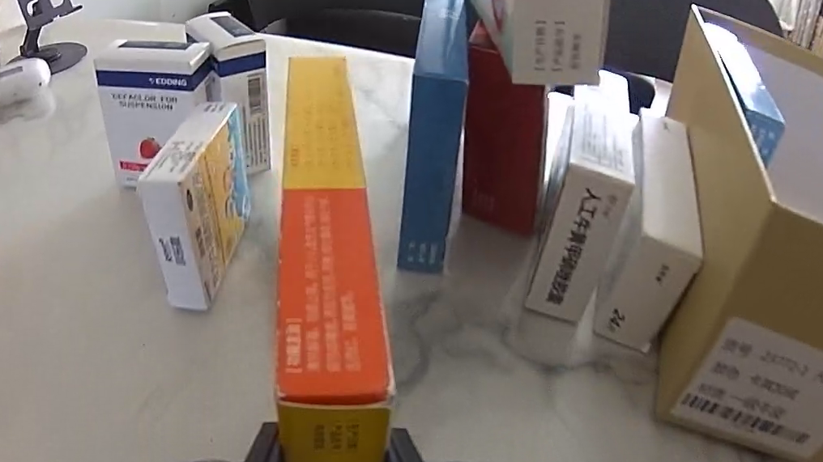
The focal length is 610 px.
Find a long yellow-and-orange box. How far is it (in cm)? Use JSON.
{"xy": [330, 253], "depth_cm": 14.9}
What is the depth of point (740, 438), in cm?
21.8
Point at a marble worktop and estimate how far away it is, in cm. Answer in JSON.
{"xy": [24, 318], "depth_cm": 27.4}
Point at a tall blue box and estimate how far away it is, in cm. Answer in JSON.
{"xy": [431, 125], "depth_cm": 24.6}
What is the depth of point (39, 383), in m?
0.246
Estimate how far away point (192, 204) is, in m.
0.243
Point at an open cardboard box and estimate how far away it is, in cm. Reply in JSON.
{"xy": [817, 318], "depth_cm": 16.8}
